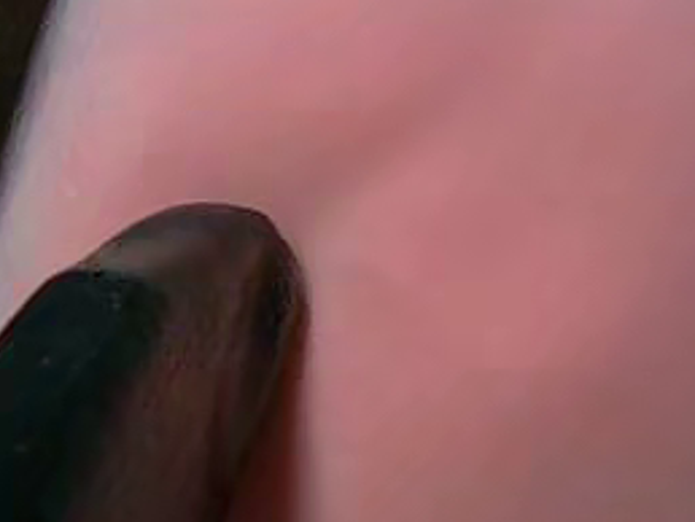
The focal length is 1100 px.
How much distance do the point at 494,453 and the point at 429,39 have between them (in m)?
0.041

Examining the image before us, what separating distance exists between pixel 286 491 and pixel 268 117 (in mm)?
36

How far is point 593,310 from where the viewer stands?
0.332 ft

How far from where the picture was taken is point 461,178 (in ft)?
0.352

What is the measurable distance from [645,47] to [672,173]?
0.044 ft

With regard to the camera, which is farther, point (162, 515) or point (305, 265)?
point (305, 265)

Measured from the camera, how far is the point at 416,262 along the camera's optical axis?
0.106 meters

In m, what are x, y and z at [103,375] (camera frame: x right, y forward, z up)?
(-0.015, 0.073, -0.007)

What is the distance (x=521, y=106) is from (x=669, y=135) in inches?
0.59

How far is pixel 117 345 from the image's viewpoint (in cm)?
7.5

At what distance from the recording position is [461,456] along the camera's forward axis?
0.099m

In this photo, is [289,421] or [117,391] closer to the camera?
[117,391]

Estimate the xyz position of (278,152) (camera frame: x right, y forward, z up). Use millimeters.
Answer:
(-7, 110, 11)

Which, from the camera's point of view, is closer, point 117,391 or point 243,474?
point 117,391

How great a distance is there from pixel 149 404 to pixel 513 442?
0.120 ft

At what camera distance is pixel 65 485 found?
67 millimetres

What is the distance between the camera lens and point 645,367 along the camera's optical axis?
0.330ft

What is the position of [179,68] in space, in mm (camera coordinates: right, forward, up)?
(-17, 114, 19)

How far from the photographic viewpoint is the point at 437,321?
0.338ft

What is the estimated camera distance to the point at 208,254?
0.306 feet
